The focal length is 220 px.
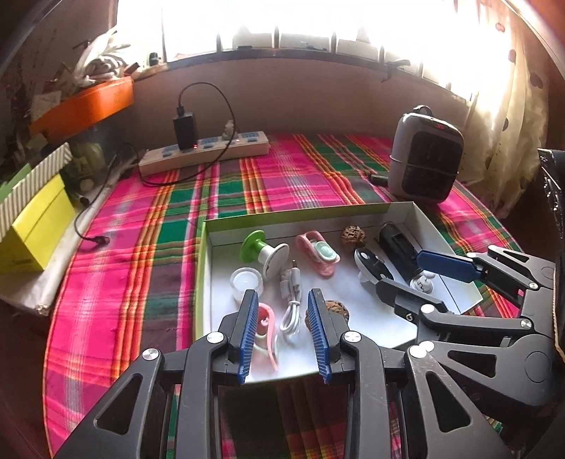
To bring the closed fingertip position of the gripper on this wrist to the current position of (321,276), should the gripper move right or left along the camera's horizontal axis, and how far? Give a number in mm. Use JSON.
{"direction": "right", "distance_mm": 36}

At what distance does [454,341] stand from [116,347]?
24.7 cm

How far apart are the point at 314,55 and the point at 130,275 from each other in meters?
0.562

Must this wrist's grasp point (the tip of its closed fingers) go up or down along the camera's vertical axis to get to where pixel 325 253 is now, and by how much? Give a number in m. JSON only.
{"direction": "up", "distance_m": 0.023}

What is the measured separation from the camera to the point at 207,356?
0.066 metres

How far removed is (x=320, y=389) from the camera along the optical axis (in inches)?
5.02

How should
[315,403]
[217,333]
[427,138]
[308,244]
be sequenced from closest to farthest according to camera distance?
[217,333], [315,403], [308,244], [427,138]

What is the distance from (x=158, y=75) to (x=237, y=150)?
0.322 metres

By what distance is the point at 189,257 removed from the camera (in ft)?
0.691

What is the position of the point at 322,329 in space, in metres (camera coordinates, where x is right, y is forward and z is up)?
(0.017, 0.086, -0.038)

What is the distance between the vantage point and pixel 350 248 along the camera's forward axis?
0.204 metres

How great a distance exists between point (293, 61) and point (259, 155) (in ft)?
0.872

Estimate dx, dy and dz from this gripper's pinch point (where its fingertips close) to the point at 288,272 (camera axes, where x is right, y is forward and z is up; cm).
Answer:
(0.6, 5.9, 0.6)

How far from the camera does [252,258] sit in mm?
190

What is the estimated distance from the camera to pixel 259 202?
276 mm

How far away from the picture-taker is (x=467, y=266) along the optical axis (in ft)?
0.375

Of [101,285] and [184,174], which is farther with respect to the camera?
[184,174]

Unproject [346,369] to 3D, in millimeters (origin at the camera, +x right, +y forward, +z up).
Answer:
(23, 66, -46)

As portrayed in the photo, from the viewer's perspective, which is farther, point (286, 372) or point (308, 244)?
point (308, 244)

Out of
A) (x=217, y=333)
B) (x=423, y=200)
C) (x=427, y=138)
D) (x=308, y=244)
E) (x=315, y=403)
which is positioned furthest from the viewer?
(x=423, y=200)

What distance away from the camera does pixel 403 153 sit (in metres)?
0.248

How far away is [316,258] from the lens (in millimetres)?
201

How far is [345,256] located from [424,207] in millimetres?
182

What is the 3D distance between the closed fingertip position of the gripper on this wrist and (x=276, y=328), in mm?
47

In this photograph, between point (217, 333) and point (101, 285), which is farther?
point (101, 285)

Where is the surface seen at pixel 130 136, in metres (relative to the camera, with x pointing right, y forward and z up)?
(-0.390, 0.412, 0.267)

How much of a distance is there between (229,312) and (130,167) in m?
0.429
